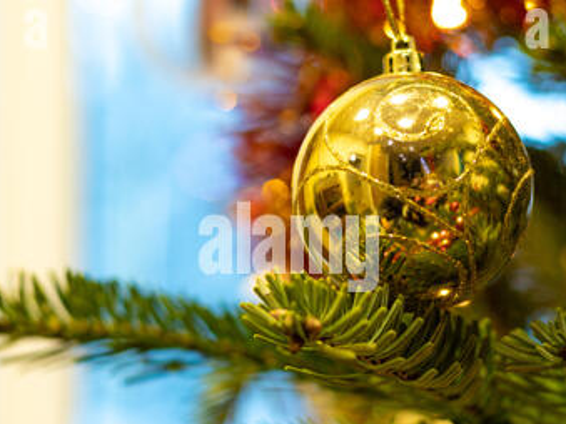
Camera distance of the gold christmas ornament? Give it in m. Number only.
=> 0.287
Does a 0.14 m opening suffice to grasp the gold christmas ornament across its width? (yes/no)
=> yes
